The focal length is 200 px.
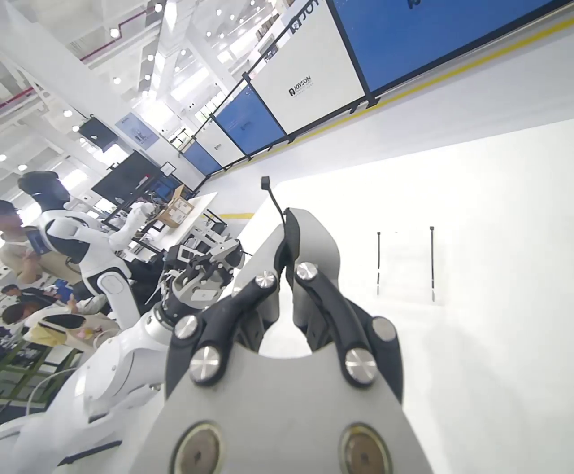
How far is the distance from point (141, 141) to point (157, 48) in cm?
258.5

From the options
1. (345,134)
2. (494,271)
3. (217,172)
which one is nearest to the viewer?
(494,271)

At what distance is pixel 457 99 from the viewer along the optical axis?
4.833 feet

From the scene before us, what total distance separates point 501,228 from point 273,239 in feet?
1.075

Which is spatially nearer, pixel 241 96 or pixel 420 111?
pixel 420 111

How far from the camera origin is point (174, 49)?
4.272m

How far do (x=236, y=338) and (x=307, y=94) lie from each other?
275.3 centimetres

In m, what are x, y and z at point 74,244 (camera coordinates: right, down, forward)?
(-1.262, 0.119, 1.124)

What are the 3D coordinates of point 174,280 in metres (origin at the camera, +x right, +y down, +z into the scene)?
(-0.195, 0.090, 0.313)

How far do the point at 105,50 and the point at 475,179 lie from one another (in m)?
5.739

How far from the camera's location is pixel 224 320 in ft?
0.224

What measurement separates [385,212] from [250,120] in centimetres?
309.5

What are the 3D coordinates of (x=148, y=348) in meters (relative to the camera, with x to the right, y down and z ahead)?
(-0.212, 0.178, 0.283)

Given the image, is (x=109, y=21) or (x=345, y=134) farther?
(x=109, y=21)

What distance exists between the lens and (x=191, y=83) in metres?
4.853

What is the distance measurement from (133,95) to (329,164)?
17.550 feet

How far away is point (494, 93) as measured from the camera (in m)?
1.316

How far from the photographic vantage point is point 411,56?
5.702ft

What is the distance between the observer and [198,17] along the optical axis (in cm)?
418.8

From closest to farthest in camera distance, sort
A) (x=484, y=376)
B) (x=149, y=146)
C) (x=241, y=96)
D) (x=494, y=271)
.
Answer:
(x=484, y=376) → (x=494, y=271) → (x=241, y=96) → (x=149, y=146)

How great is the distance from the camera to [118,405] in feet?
0.904

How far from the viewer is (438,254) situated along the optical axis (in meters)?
0.299

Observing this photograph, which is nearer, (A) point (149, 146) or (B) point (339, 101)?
(B) point (339, 101)
